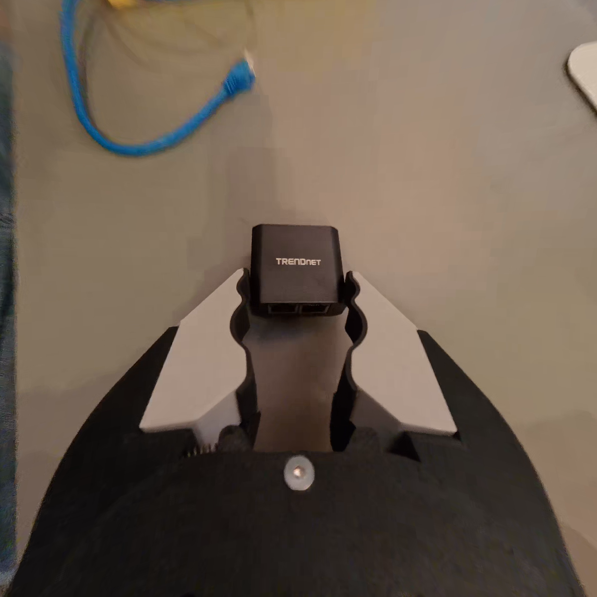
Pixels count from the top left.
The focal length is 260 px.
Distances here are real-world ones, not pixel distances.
How far apart, point to point, are the spot at pixel [465, 248] and the spot at pixel [333, 271]?
Answer: Approximately 10.5 centimeters.
How far apart, point to point, are the spot at pixel [472, 30] and the spot at pixel [280, 368]?
Answer: Approximately 34.5 centimeters.
How far apart, point to point, are the spot at pixel [236, 365] and the spot at pixel [425, 40]?
Answer: Approximately 32.4 centimeters.
From where this photo was taken, how far away is the spot at pixel [472, 30]?
Answer: Approximately 23.5 centimeters.
40 centimeters — is the spot at pixel [425, 40] closer than that to the camera?
Answer: Yes.
Depth to the spot at pixel [132, 128], please.
Answer: Approximately 19.6 centimeters.
Check whether the distance from the camera to the spot at pixel [236, 365] is below 20 centimeters.
Answer: Yes.
